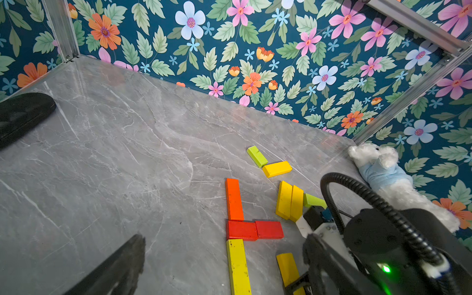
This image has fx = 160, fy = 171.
what's the side-to-side gap from the fingers to the orange bar at pixel column 233, row 195
Answer: 1.2 centimeters to the right.
Need to know: does aligning with the red bar at pixel column 240, row 229 require a leftward move of the jaws? (yes/no)
Answer: No.
How far are you from the lime green bar at pixel column 256, row 155? Measure from the fingertips.
Answer: 38.1 centimeters.
Looking at this frame, how far are the fingertips from the long yellow block at pixel column 235, row 245?
Answer: 22.9 centimeters.
Along the viewing direction, how far away is the red bar at pixel column 240, row 229?
Answer: 31.5 centimeters.
Robot self-check: advance 40 centimeters in gripper direction; still short of the orange bar at pixel column 233, row 195? (yes/no)
Answer: No.
